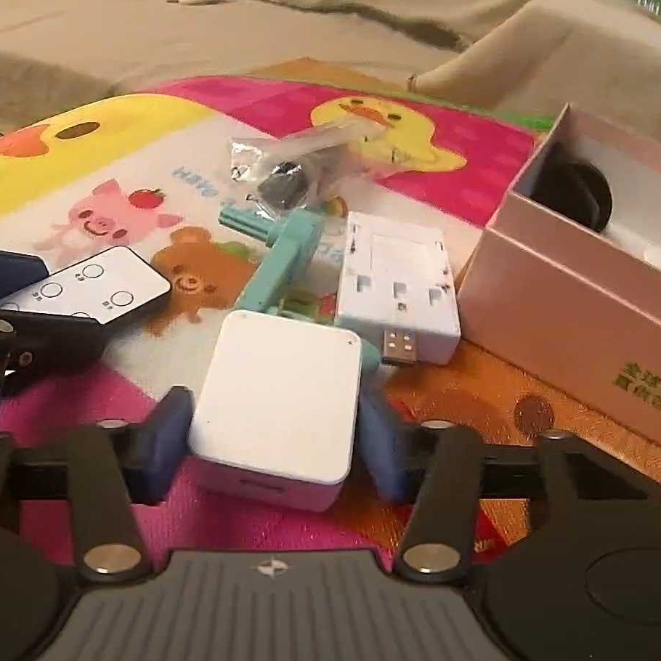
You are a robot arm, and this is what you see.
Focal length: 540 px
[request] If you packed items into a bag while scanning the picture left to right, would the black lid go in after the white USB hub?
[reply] yes
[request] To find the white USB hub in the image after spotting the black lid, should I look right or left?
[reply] left
